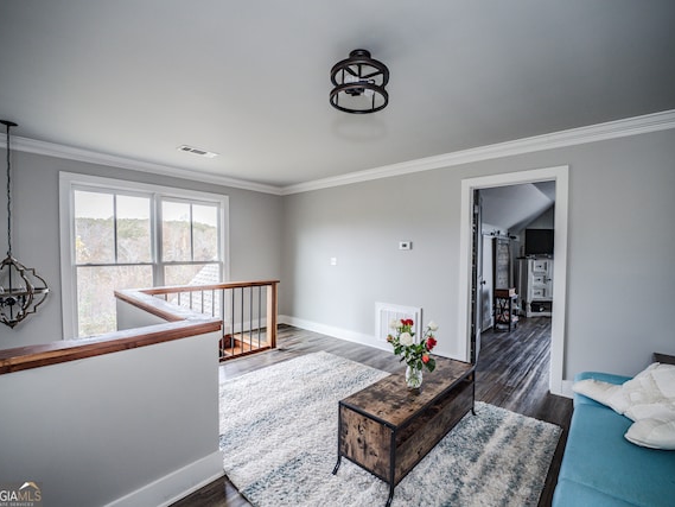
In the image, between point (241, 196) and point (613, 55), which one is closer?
point (613, 55)

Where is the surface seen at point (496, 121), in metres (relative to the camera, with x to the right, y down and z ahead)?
(1.43, -1.18, 2.74)

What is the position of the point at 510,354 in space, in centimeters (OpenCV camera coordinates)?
(244, 142, 428)

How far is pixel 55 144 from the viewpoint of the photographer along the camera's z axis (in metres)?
3.54

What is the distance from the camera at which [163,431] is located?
5.87 feet

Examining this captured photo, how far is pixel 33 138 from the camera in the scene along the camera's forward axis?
337cm

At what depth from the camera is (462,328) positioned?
3677 mm

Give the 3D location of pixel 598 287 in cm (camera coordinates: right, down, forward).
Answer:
(247, 33, 285)

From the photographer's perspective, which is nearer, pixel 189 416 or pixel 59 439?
pixel 59 439

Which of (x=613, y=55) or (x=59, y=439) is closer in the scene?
(x=59, y=439)

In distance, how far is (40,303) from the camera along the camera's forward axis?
3.52 m

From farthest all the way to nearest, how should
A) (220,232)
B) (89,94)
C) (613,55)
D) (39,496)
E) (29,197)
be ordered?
1. (220,232)
2. (29,197)
3. (89,94)
4. (613,55)
5. (39,496)

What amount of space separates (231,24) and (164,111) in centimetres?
138

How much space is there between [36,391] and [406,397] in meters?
1.93

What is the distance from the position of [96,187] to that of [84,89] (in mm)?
2064

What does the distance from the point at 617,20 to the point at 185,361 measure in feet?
9.58

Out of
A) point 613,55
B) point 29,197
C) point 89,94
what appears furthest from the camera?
point 29,197

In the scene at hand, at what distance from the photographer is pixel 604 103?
2.36m

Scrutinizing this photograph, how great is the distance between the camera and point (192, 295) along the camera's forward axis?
4940mm

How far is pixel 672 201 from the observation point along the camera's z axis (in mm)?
2525

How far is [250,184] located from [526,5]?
4.64 metres

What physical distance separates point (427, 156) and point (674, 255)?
248cm

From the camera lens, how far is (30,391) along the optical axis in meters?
1.40
